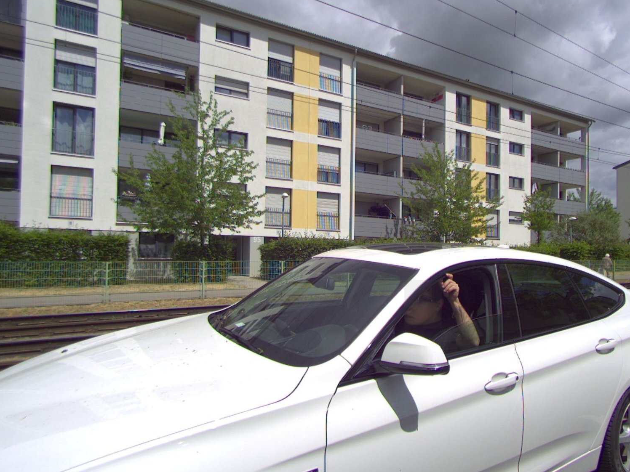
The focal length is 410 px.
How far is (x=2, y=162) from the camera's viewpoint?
19.9 meters

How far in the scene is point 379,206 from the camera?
28.5 metres

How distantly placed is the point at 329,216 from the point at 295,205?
2447 mm

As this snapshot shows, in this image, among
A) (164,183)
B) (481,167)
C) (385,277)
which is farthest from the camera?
(481,167)

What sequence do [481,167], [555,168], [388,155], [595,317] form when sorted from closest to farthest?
[595,317], [388,155], [481,167], [555,168]

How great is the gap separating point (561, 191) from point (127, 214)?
127ft

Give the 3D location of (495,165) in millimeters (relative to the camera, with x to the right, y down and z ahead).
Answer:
(14386, -5332, 32415)

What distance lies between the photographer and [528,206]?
1147 inches

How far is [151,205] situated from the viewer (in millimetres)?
16929

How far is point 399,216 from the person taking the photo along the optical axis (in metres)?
28.0

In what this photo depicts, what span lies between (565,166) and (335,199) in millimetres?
24315

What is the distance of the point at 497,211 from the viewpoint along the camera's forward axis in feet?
106

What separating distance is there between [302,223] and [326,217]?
1.74 metres

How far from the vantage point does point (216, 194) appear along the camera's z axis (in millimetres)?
18531

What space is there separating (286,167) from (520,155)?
831 inches

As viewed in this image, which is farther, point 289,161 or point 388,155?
point 388,155

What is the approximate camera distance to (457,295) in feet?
7.70

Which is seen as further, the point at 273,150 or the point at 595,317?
the point at 273,150

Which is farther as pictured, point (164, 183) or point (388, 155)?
point (388, 155)

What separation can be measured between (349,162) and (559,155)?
83.0 feet

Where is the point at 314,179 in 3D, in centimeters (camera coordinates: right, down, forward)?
(0, -325, 2498)

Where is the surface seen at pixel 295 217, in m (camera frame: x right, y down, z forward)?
(-1.12, -1.04, 24.31)

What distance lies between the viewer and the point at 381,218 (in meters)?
27.3
